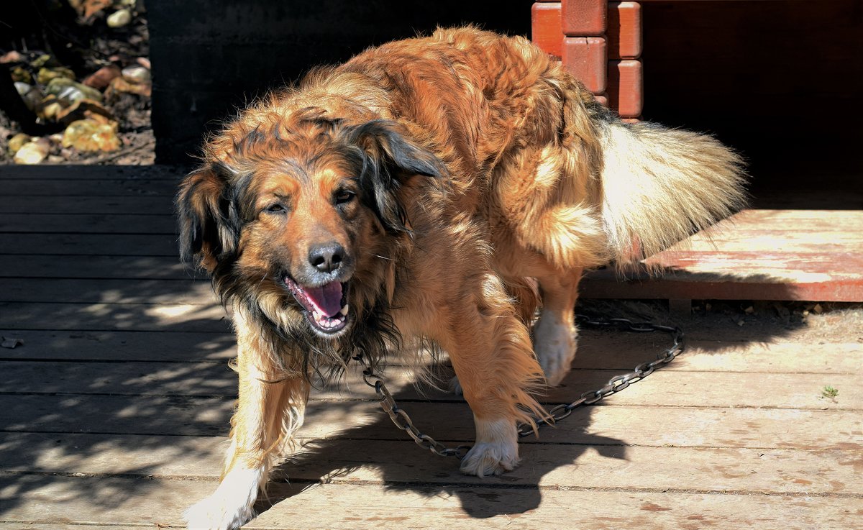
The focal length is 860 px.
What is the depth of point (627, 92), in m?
4.211
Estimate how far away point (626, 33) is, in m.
4.133
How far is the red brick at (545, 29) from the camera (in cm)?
417.2
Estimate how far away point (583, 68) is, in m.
4.016
